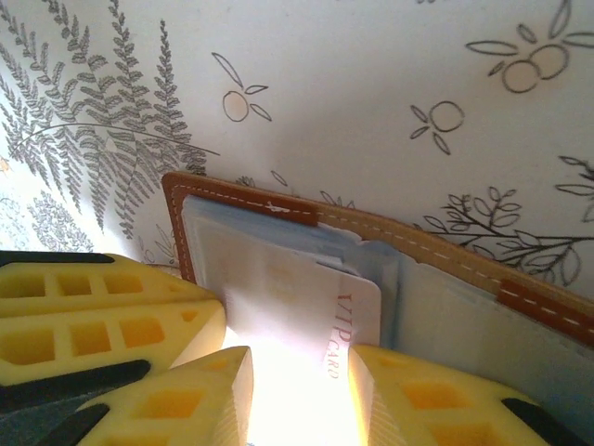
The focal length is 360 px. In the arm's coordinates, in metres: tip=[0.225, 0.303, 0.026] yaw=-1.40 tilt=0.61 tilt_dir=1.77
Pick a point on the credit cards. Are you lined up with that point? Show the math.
Credit cards: pixel (297, 297)
Spot straight below the gripper: (318, 344)
Offset right in the picture ≈ -0.006 m
Offset up in the picture ≈ 0.012 m
Picture right, in the arm's axes = (cos(yaw), sin(yaw)) = (cos(-1.40), sin(-1.40)) = (0.170, -0.985)
Picture up, in the arm's axes = (-sin(yaw), cos(yaw)) = (0.985, 0.170)
Move = offset right × picture right + offset up × picture up = -0.006 × (0.170, -0.985) + 0.012 × (0.985, 0.170) = (0.011, 0.008) m
Goal = tip + move = (0.225, 0.303) + (0.011, 0.008) = (0.236, 0.311) m
Length of the move = √(0.011² + 0.008²) = 0.014 m
Lined up (within 0.02 m)? 0.014 < 0.02, so yes
